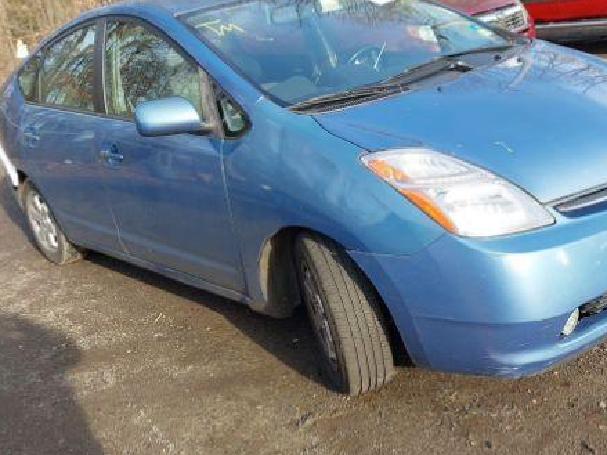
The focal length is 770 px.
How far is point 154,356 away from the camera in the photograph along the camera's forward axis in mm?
3877

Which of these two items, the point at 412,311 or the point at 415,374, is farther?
the point at 415,374

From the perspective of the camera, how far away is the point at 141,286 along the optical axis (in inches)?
189

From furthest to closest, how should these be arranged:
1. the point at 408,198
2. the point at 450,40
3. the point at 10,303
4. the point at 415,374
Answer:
the point at 10,303 > the point at 450,40 > the point at 415,374 > the point at 408,198

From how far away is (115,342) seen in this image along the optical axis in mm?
4116

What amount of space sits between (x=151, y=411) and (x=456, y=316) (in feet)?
5.00

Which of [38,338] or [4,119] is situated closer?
[38,338]

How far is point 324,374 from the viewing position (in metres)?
3.23

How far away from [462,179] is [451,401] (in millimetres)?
926

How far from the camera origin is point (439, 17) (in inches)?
159

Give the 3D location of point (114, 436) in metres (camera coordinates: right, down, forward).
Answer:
(-0.78, 0.86, 3.26)

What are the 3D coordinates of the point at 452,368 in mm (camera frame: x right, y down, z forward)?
(531, 501, 2715)

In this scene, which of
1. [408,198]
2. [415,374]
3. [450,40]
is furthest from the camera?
[450,40]

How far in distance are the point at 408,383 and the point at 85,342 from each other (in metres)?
1.92

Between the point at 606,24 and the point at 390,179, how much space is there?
707cm

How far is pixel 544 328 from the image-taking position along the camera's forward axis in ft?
8.20

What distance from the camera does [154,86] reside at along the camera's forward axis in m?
3.76

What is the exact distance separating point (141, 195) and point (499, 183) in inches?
76.2

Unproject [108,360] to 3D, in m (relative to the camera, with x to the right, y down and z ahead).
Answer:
(-0.98, 0.67, 3.93)

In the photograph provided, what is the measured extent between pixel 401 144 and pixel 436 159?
147 mm

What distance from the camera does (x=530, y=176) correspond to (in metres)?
2.57

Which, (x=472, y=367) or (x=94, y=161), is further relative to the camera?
(x=94, y=161)

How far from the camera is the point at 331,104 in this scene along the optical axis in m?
3.10
